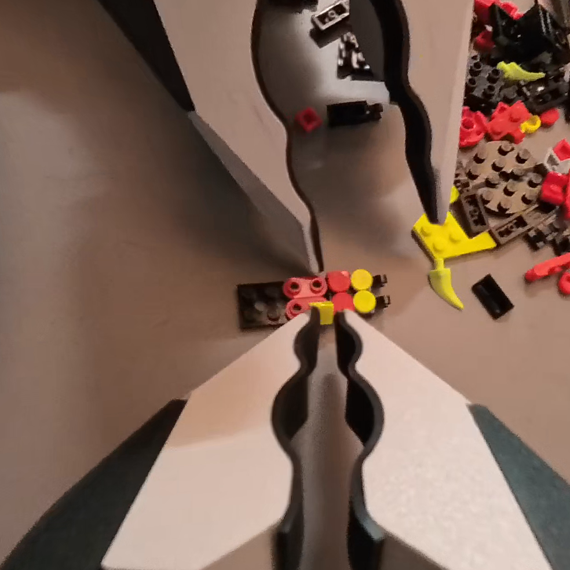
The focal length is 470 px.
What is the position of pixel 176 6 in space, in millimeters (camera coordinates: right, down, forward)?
(-25, -64, 126)

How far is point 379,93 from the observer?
0.206 metres

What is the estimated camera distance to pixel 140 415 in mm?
161

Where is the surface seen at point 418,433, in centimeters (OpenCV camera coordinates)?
(2.5, 2.8, 8.2)

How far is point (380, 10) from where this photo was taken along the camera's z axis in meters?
0.143

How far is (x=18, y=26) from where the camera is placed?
0.692ft

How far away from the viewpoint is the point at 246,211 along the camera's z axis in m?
0.187

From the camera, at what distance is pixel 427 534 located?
62mm

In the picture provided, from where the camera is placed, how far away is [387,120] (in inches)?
7.95

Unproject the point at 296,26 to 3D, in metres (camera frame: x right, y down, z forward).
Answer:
(0.007, -0.105, 0.216)

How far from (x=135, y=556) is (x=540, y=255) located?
180 mm

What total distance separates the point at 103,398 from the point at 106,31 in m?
0.146

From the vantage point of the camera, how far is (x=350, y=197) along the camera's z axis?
0.190m

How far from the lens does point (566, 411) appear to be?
0.533 feet
